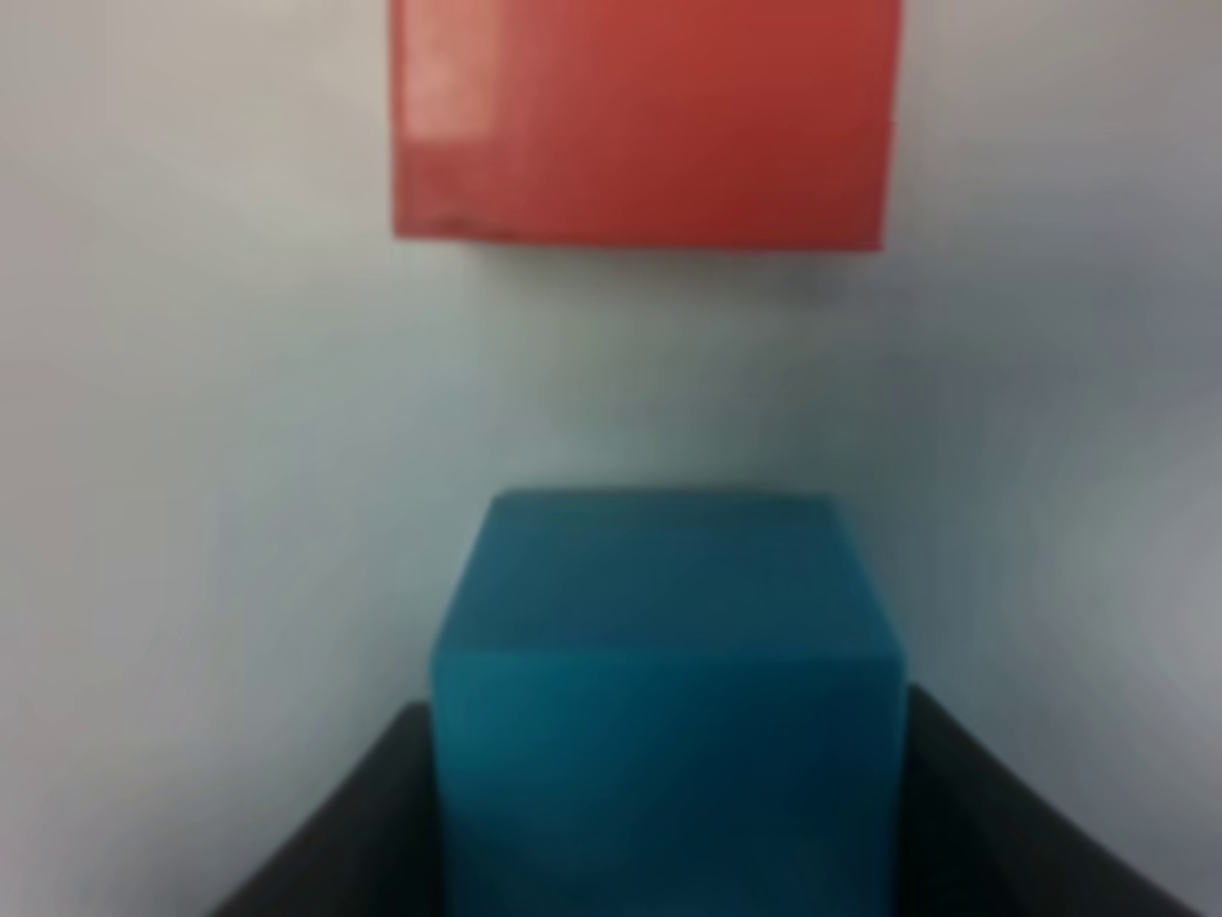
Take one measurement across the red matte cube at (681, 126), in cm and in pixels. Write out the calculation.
Actual span ≈ 4.2 cm
Opposite edges: (392, 126), (892, 126)
Apparent span = 892 − 392 = 500 px
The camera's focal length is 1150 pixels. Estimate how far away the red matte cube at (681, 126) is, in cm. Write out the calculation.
Distance from the camera = focal length × actual span / apparent span = 1150 × 4.2 / 500 = 9.7 cm
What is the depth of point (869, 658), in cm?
9.8
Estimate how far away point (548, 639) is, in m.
0.10
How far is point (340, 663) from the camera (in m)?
0.14
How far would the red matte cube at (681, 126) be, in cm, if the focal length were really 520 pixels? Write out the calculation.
Distance from the camera = focal length × actual span / apparent span = 520 × 4.2 / 500 = 4.4 cm
